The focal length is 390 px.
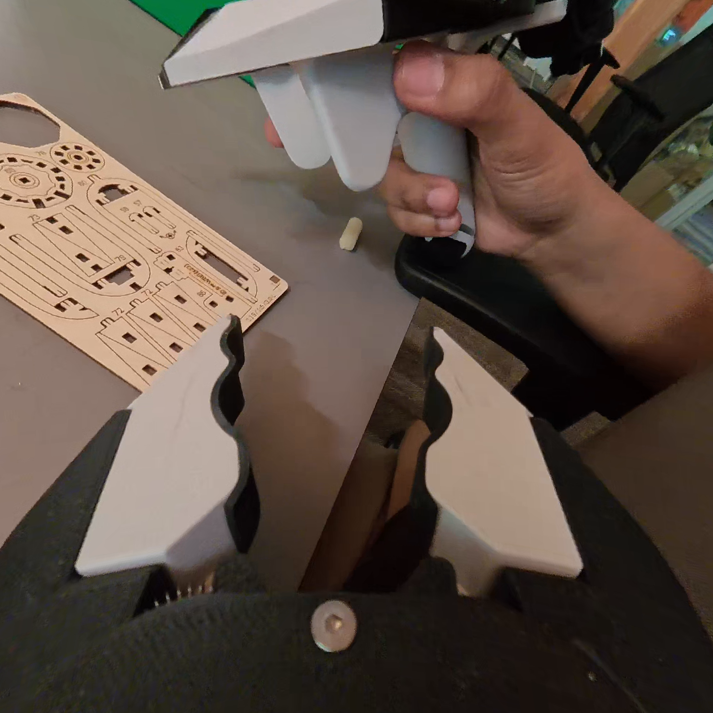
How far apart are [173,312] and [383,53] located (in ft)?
0.41

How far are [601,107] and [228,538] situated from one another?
111.69 inches

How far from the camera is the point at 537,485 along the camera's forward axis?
0.246 feet

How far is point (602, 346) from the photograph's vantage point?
0.26m

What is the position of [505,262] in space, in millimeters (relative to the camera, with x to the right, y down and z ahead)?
(102, -65, 274)

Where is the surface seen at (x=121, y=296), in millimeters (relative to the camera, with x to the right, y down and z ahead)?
(-97, -24, 156)

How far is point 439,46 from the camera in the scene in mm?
137

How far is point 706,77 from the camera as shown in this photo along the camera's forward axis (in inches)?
56.18

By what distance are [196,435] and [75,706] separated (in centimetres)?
4.7

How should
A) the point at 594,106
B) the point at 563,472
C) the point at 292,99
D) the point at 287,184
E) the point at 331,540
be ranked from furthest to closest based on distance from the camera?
1. the point at 594,106
2. the point at 287,184
3. the point at 292,99
4. the point at 331,540
5. the point at 563,472

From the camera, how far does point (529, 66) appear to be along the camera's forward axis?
412.0 cm

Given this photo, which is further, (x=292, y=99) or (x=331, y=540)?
(x=292, y=99)

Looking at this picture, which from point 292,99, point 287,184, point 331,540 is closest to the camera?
point 331,540

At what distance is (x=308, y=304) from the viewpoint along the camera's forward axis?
20.4 cm

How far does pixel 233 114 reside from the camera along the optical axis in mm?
269

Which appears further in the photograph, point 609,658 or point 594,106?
point 594,106

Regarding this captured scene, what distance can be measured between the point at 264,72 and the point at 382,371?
0.483 ft

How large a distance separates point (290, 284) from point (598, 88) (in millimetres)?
2602

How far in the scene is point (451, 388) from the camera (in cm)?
10.0

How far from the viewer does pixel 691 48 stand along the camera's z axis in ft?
5.03

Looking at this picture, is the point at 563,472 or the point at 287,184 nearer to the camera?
the point at 563,472

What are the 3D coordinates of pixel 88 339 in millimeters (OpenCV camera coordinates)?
(-101, -6, 141)

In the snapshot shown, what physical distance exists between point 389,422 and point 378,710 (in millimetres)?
1081
